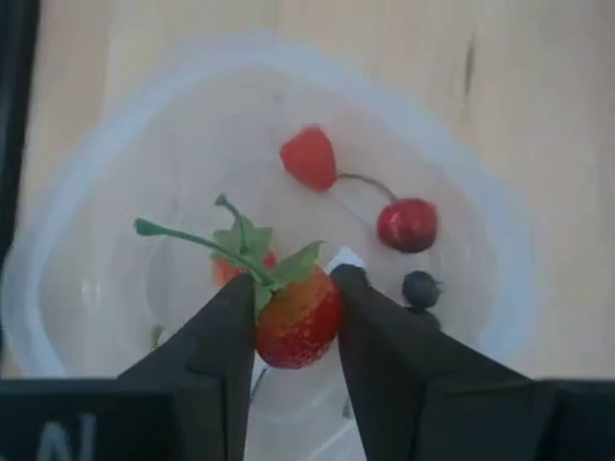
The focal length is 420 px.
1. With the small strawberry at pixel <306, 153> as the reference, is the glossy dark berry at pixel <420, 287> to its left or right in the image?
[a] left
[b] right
b
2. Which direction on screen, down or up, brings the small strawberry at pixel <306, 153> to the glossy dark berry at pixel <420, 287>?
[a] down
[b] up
a
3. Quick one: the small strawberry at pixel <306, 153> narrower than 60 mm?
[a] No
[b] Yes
b
